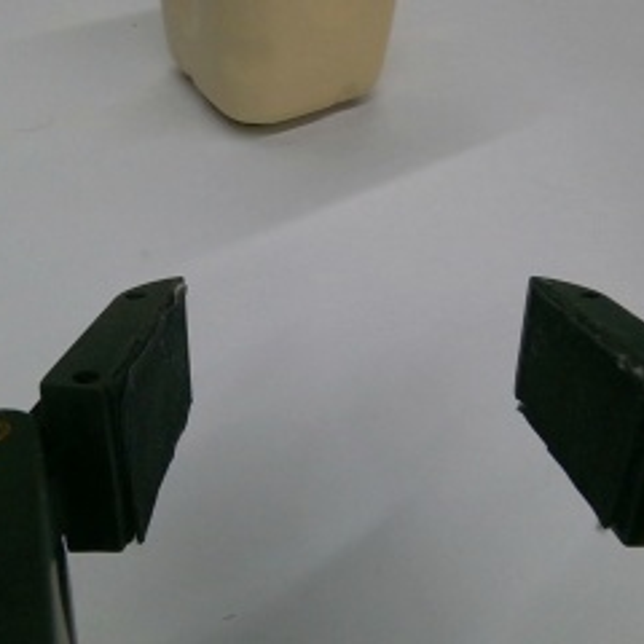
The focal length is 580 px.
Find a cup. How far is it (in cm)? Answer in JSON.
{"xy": [277, 52], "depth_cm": 22.1}
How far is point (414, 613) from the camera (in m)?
0.139
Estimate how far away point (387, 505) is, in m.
0.155
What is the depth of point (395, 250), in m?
0.216
